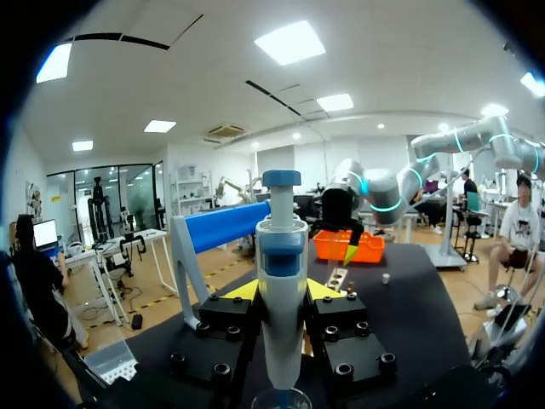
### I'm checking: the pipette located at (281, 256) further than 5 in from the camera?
no

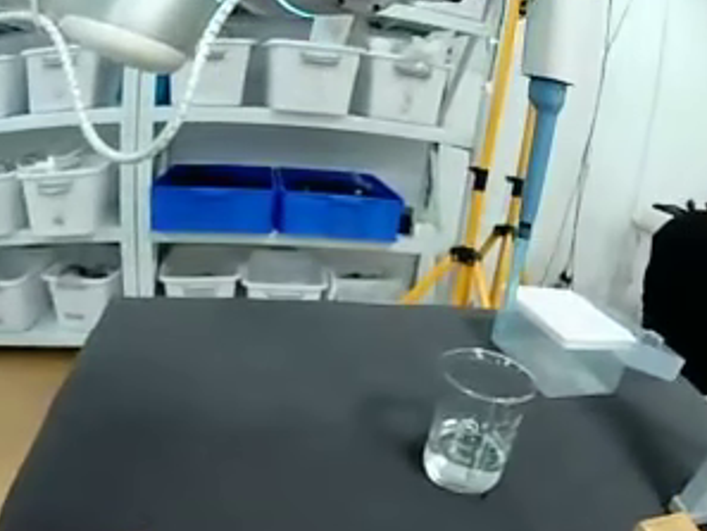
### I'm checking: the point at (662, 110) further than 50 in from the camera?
yes

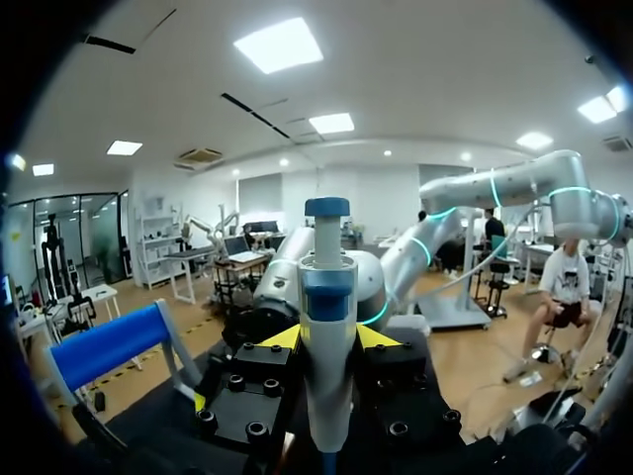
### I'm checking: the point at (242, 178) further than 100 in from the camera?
yes

